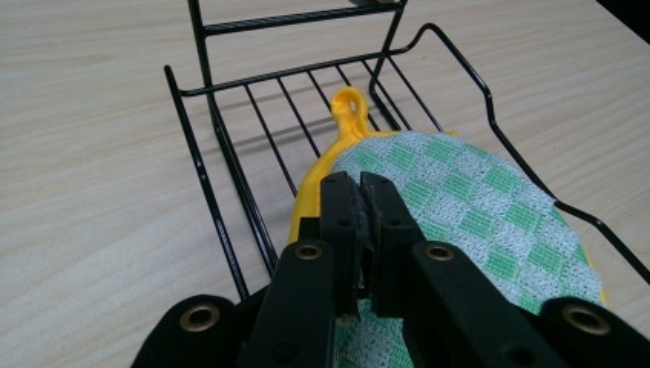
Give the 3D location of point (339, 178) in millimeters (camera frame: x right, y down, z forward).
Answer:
(5, -2, 112)

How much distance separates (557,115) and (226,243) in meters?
0.258

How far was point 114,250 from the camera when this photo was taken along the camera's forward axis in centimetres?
15.5

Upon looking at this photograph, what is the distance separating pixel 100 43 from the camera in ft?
0.704

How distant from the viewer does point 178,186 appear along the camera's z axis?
6.93 inches

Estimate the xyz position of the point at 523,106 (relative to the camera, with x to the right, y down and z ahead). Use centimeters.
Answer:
(14.8, -5.8, 24.8)

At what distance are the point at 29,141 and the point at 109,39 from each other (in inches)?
3.39

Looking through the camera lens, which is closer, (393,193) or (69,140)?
(393,193)

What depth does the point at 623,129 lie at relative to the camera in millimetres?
253

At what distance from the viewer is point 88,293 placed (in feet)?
0.475

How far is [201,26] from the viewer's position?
138 millimetres

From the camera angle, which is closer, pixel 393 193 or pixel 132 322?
pixel 393 193

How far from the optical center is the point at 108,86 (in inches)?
7.86

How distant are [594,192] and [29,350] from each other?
31.3 centimetres

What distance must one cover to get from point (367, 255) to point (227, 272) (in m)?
0.095

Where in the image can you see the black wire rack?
(232, 172)

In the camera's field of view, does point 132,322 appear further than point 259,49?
No

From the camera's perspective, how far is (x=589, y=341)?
53 mm
